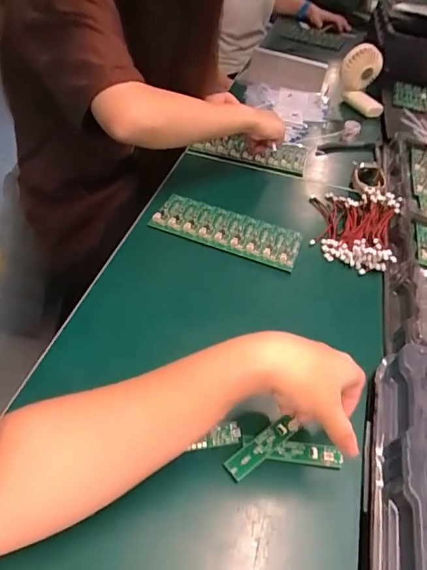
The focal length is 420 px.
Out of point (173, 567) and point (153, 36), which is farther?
point (153, 36)

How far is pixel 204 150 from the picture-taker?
711mm

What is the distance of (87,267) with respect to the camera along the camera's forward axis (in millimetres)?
855

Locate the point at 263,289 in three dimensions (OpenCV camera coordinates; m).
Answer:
(0.067, 0.007, 0.565)

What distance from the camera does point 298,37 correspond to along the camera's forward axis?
1.32 m

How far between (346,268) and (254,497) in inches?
12.62

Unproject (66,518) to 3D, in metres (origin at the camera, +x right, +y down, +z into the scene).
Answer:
(-0.094, 0.149, 0.272)

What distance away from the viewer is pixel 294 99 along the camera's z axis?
89.1 cm

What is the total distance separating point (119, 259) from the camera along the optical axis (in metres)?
0.64

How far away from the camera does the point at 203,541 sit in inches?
11.89

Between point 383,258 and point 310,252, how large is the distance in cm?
9.1

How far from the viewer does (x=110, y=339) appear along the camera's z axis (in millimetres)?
718

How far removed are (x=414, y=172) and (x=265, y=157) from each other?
0.876 ft

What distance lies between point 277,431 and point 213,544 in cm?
10.4

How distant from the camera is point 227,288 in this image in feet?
1.93

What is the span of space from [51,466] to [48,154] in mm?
547

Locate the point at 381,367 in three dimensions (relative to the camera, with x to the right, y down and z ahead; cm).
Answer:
(15.9, 7.8, 40.2)

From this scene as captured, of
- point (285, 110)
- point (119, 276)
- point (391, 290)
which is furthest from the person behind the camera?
point (285, 110)

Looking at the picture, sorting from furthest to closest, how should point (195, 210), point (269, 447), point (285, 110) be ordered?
point (285, 110) > point (195, 210) > point (269, 447)

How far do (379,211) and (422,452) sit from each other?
0.37 metres

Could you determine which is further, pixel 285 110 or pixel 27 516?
pixel 285 110

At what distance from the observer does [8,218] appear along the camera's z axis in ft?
3.13

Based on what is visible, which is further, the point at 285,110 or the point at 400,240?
the point at 285,110
